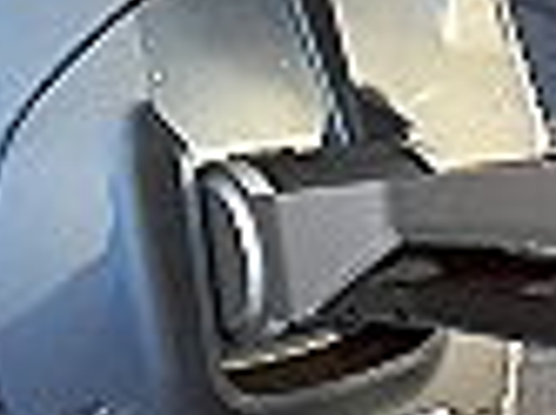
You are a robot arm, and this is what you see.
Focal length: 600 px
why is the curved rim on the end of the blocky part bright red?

it isn't red, it's silvery white

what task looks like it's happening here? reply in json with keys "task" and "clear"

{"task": "can't tell, the view is too blurry and close up", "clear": false}

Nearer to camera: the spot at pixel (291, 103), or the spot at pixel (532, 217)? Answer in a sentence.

Out of the spot at pixel (291, 103) and the spot at pixel (532, 217), closest to the camera is the spot at pixel (532, 217).

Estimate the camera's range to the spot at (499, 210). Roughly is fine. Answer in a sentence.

Measured from the camera, the spot at (499, 210) is 26cm away.

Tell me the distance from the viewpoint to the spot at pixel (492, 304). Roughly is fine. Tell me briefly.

The spot at pixel (492, 304) sits 28cm from the camera.

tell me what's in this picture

it's a very blurry close-up of a grey, blocky part with a shiny rounded rim at one end, with dark curved shapes around it and pale cream and bluish-grey surfaces behind.

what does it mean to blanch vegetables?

boil them briefly, then cool them in ice water

